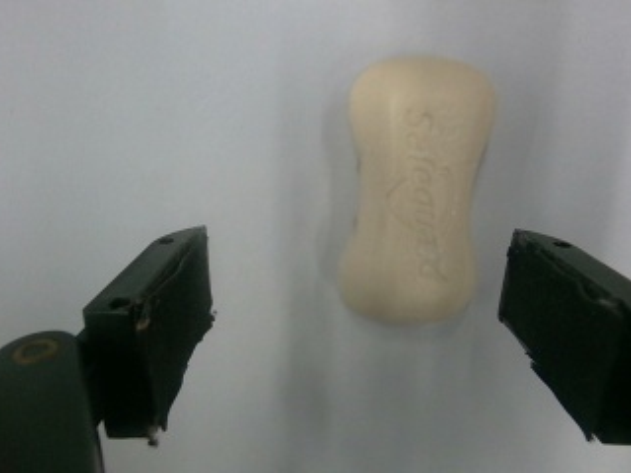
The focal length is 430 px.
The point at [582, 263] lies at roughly 8.2 centimeters from the camera.
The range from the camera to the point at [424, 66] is 14.0 centimeters.
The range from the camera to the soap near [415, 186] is 13.9 centimeters.
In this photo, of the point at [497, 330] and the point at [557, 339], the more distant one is the point at [497, 330].
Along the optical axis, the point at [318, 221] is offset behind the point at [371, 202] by 2.6 centimeters.
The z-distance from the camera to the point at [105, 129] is 16.0 centimeters.
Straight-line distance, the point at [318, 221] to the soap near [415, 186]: 4.6 centimeters.
